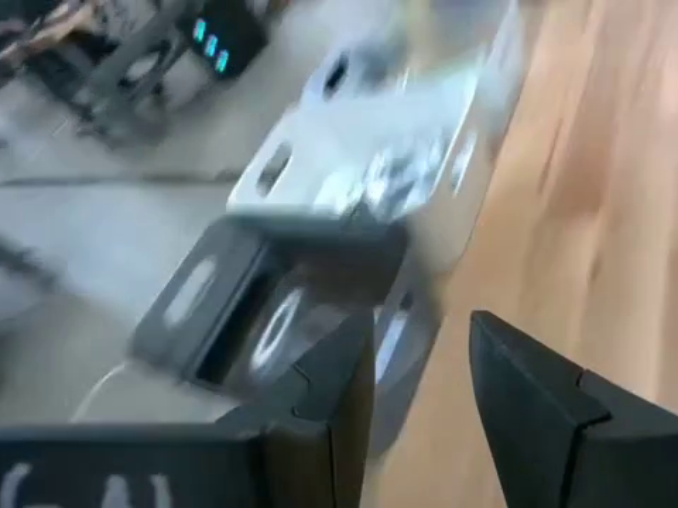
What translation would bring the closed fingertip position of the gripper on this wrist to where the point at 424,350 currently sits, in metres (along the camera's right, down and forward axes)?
(0.038, 0.047, 0.203)

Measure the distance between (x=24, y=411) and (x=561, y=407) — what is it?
2525mm

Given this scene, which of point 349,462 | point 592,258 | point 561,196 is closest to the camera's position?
point 349,462

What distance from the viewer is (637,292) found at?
0.866 feet

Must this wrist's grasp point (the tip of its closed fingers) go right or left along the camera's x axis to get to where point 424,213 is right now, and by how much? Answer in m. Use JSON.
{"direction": "right", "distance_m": 0.035}

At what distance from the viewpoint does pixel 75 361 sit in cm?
212.5

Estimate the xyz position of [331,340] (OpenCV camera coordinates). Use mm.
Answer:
(-1, 16, 87)

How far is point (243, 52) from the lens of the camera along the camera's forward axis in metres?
3.391

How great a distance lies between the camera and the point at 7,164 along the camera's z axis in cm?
458.0

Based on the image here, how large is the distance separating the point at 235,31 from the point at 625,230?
351.2 centimetres

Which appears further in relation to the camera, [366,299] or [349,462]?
[366,299]

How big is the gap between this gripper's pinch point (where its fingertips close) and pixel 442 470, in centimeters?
19.1

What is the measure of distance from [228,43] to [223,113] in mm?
590

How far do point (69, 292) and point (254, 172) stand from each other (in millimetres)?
2535

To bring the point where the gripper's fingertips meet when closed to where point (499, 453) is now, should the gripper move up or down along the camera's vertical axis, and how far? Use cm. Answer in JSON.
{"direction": "down", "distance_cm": 1.8}

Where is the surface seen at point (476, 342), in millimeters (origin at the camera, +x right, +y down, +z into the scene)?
(29, 19, 95)

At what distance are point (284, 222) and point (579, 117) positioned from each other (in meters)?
0.268

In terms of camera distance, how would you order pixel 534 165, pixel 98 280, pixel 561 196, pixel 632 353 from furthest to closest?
pixel 98 280, pixel 534 165, pixel 561 196, pixel 632 353

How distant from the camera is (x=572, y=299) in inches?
11.14

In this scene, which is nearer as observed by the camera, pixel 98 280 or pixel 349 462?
pixel 349 462

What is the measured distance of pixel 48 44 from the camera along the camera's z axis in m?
2.857

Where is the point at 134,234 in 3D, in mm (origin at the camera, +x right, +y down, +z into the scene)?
(-1105, -104, 2624)

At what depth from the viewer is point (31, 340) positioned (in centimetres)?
242.8

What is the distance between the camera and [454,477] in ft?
0.839

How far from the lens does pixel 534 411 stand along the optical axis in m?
0.068

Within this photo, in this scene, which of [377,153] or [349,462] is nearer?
[349,462]

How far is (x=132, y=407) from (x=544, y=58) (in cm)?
48.7
